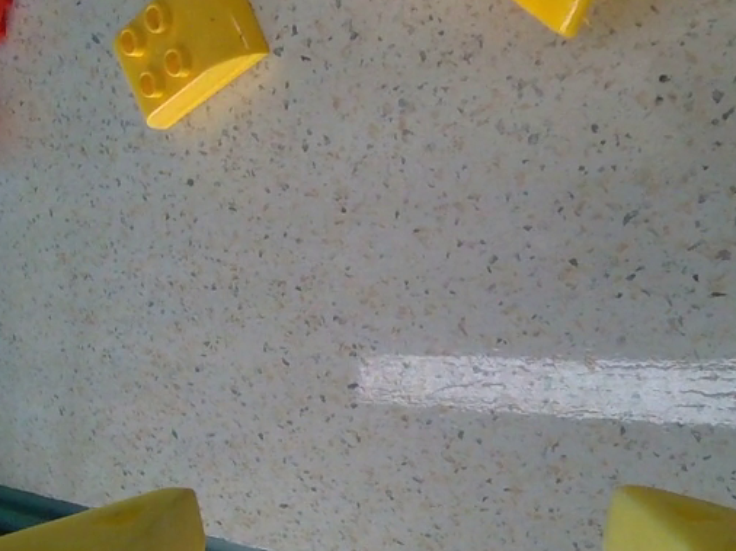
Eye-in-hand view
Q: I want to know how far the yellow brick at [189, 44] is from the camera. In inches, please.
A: 8.0 inches.
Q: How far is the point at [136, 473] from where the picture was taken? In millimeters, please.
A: 331 millimeters.
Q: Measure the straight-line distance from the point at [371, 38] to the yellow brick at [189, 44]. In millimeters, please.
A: 65 millimeters.
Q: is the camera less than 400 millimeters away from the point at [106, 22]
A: Yes.
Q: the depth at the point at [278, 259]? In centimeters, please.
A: 23.5 centimeters.
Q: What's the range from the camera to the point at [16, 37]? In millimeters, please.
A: 278 millimeters.
